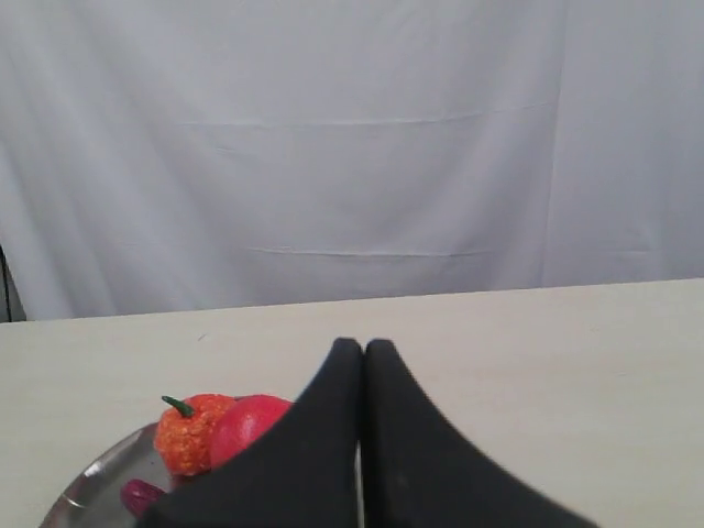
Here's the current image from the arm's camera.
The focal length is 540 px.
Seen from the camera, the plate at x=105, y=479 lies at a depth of 51.3 centimetres.
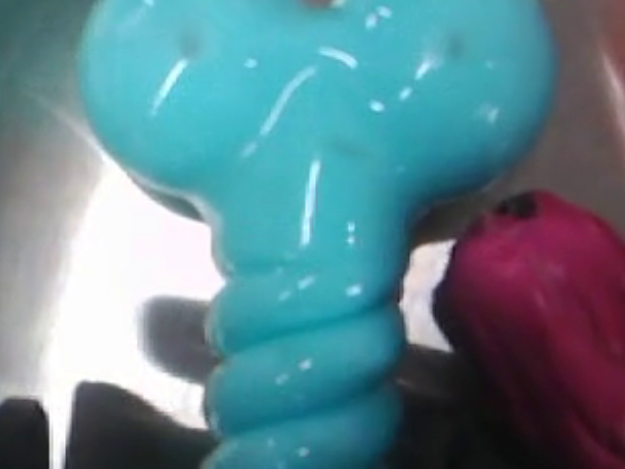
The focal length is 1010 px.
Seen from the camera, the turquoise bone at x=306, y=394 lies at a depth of 11.7 centimetres.
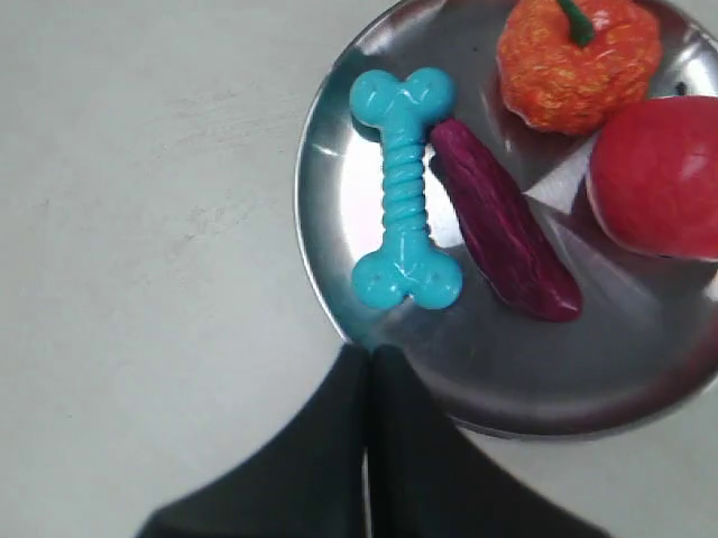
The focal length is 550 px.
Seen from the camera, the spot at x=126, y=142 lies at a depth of 34.2 centimetres.
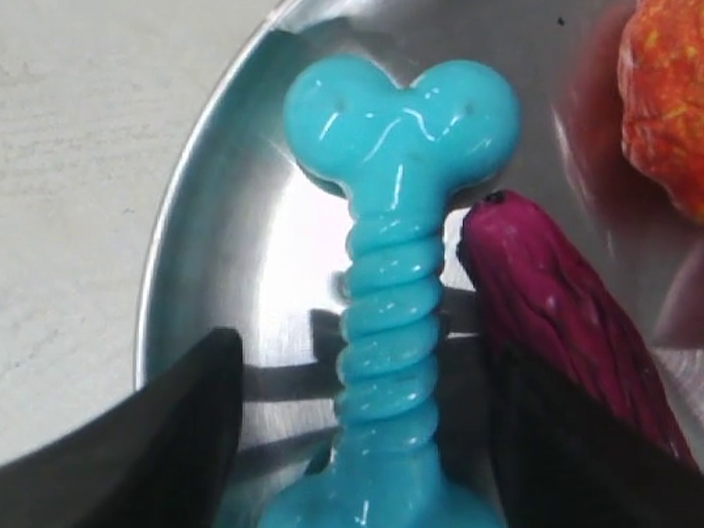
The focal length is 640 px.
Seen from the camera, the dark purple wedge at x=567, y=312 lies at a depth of 14.2 centimetres.
